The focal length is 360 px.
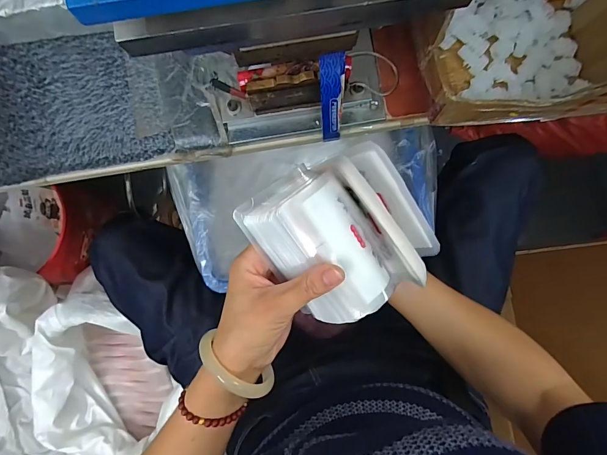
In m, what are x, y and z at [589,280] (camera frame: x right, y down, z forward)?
(0.605, 0.112, 0.778)

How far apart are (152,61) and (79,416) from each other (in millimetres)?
769

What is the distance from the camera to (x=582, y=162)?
3.766 feet

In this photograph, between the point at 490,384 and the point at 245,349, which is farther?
the point at 490,384

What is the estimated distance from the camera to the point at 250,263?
0.939 feet

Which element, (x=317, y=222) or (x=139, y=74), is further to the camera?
(x=139, y=74)

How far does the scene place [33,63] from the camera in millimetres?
415

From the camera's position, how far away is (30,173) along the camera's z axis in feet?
1.35

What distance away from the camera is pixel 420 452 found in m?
0.23

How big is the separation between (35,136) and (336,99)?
34.4 cm

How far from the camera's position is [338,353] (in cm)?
54.9

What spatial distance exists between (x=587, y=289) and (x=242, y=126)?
0.81m

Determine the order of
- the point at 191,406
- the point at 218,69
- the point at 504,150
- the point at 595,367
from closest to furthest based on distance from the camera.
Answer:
the point at 191,406 < the point at 218,69 < the point at 504,150 < the point at 595,367

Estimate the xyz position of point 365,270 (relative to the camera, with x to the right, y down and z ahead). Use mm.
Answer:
(49, 33, 286)

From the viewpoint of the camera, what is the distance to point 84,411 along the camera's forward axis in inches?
30.92

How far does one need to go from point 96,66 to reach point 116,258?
0.28m

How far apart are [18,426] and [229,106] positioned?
1.11 m

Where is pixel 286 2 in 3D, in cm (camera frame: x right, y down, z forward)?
(-1.1, -14.7, 23.5)

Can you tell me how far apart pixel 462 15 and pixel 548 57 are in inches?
4.22

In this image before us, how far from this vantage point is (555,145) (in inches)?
39.10

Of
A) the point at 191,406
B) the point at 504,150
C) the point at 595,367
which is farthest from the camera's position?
the point at 595,367

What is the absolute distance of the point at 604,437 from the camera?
0.970 feet

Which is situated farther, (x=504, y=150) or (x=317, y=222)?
(x=504, y=150)
